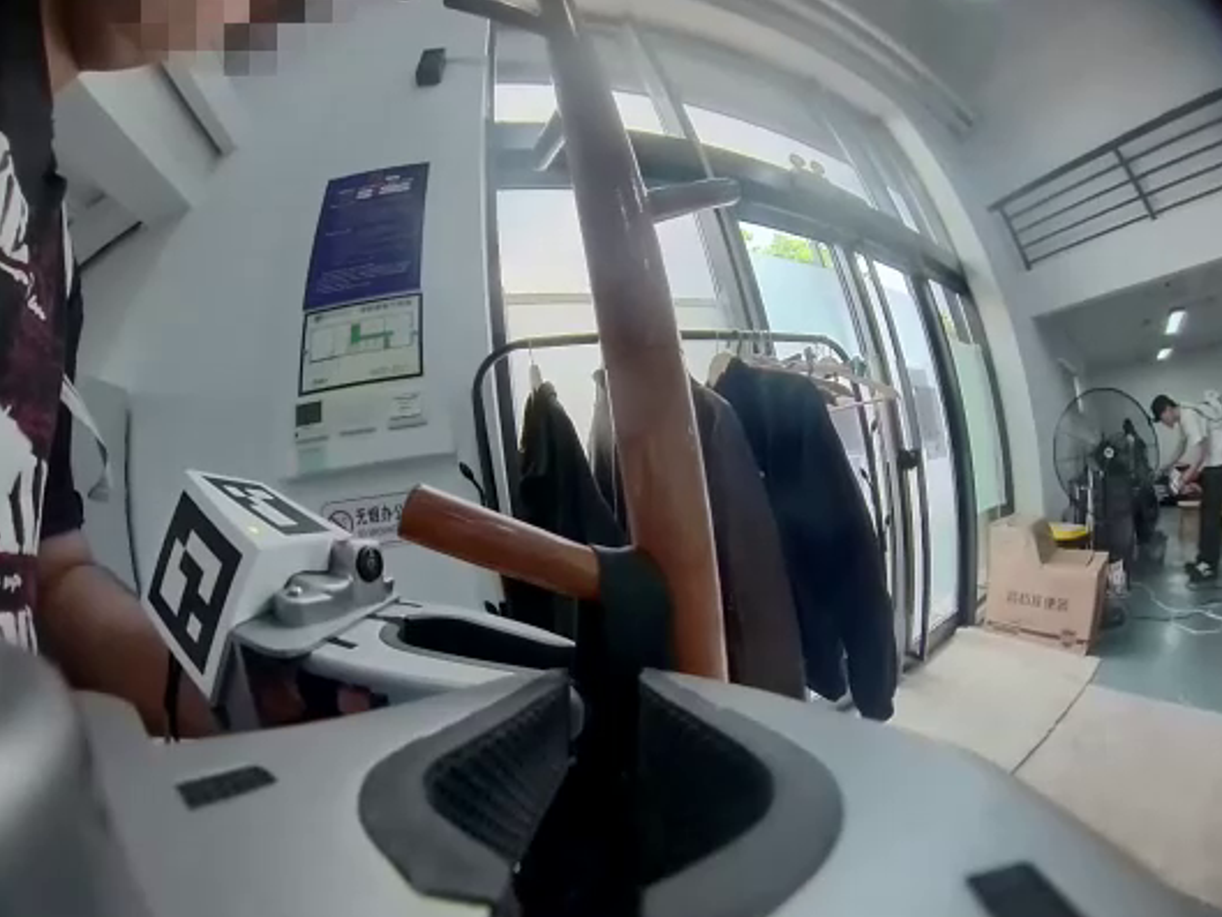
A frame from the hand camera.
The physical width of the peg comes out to 1.7 centimeters.
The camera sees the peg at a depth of 10.1 centimeters.
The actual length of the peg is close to 6.4 centimeters.
